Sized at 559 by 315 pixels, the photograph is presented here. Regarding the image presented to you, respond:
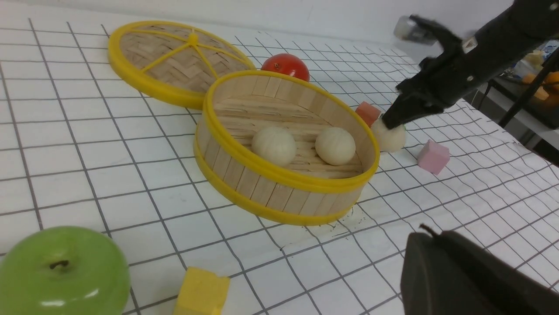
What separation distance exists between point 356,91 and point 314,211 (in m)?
0.402

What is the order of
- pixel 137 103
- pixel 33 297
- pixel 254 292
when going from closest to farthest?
1. pixel 33 297
2. pixel 254 292
3. pixel 137 103

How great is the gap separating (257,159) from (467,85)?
267 mm

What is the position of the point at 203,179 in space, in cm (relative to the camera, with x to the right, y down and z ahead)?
(-8.7, 1.8, 43.5)

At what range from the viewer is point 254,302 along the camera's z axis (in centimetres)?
34.4

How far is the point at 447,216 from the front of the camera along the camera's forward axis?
54.7cm

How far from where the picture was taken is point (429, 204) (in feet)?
1.824

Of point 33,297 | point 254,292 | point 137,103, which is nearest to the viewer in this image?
point 33,297

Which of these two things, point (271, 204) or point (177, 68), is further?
point (177, 68)

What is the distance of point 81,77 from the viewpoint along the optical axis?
0.488 metres

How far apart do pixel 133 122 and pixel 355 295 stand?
0.311m

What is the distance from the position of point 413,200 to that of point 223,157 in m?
0.289

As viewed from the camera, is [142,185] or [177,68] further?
[177,68]

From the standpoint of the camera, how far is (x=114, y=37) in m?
0.549

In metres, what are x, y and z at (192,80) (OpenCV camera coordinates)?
(-0.121, -0.111, 0.534)

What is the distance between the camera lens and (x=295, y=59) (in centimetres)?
57.9

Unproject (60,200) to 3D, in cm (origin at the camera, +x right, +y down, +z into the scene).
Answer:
(-19.4, 3.4, 34.9)

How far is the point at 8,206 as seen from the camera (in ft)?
1.068

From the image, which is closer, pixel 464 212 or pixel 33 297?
pixel 33 297

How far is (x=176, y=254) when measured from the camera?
13.82 inches

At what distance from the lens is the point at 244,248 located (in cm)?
38.4

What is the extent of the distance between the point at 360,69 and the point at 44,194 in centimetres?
68.2

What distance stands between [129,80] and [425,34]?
0.377 metres
